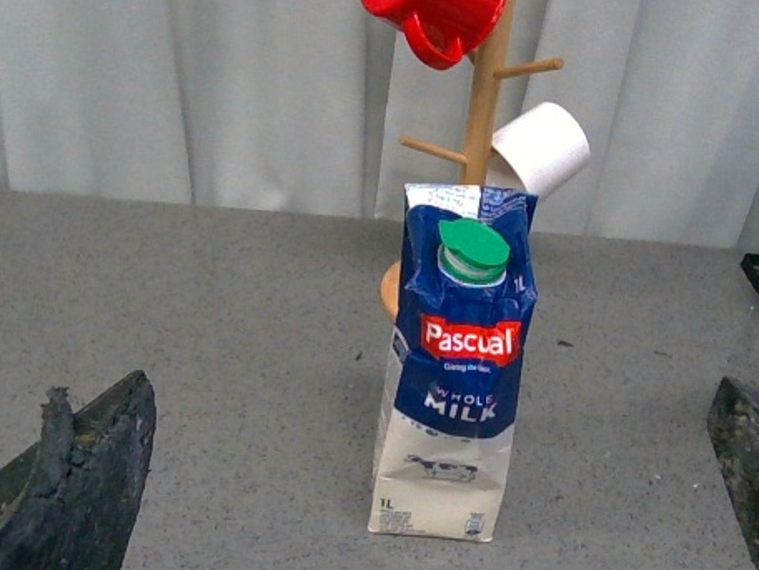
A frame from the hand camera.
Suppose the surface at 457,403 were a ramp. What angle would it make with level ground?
about 90 deg
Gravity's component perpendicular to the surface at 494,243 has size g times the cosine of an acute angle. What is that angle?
about 14 deg
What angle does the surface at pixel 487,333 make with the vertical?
about 32 deg
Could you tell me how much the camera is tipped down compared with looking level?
about 35 deg
